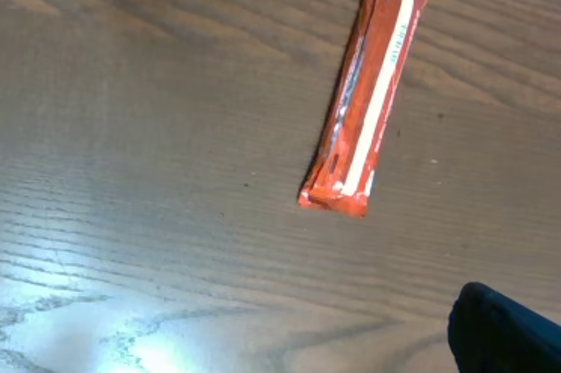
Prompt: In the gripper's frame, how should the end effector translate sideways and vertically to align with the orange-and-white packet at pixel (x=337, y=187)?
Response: 8.8 cm right; 11.4 cm down

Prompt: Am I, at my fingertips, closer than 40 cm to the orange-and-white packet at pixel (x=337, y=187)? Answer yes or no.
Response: yes

